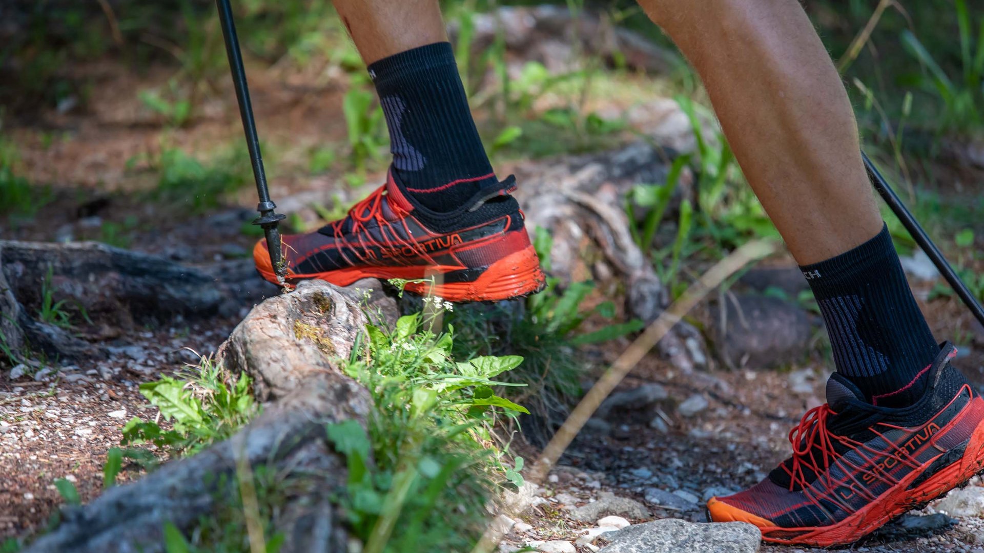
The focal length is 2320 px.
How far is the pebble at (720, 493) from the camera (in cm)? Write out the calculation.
Edges: (702, 499), (734, 491)
Real span: about 3.2 cm
Apparent span = sqrt((734 - 702)^2 + (499 - 491)^2) = 33 px
Distance = focal length * real span / apparent span = 2320 * 3.2 / 33 = 225.0 cm
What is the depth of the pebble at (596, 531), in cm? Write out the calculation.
Edges: (575, 541), (622, 519)
Real span: about 4.8 cm
Apparent span = sqrt((622 - 575)^2 + (541 - 519)^2) = 52 px
Distance = focal length * real span / apparent span = 2320 * 4.8 / 52 = 214.2 cm
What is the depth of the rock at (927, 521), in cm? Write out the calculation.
Edges: (896, 523), (958, 521)
Real span: about 6.0 cm
Apparent span = sqrt((958 - 896)^2 + (523 - 521)^2) = 62 px
Distance = focal length * real span / apparent span = 2320 * 6.0 / 62 = 224.5 cm
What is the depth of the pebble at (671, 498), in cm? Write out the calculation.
Edges: (644, 493), (697, 507)
Real span: about 5.4 cm
Apparent span = sqrt((697 - 644)^2 + (507 - 493)^2) = 55 px
Distance = focal length * real span / apparent span = 2320 * 5.4 / 55 = 227.8 cm
